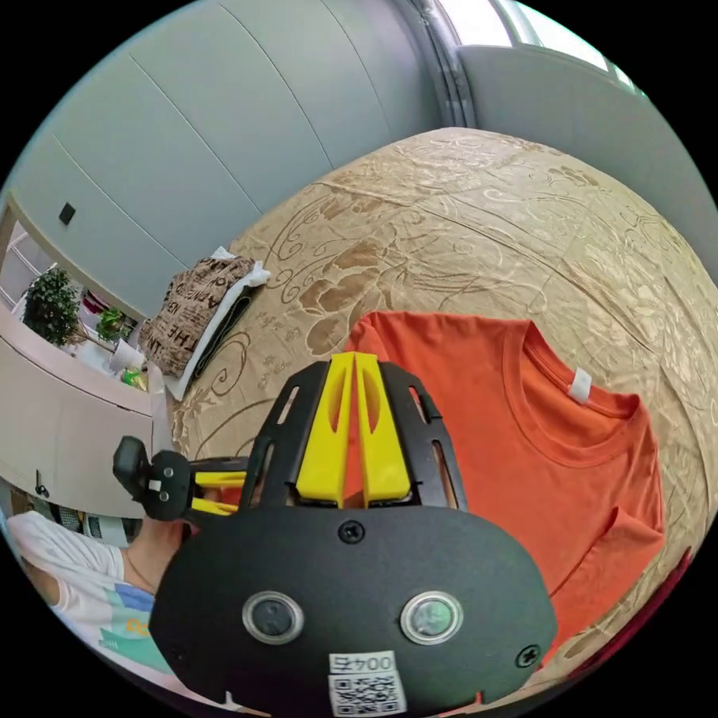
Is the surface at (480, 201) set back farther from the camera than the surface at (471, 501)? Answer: Yes
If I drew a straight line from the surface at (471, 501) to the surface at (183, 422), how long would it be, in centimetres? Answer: 65.5 centimetres
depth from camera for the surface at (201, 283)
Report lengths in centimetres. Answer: 54.8 centimetres
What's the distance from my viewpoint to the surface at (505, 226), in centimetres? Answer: 37.2 centimetres
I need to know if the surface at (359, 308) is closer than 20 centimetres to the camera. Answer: No
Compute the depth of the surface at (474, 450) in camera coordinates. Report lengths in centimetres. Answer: 25.0 centimetres
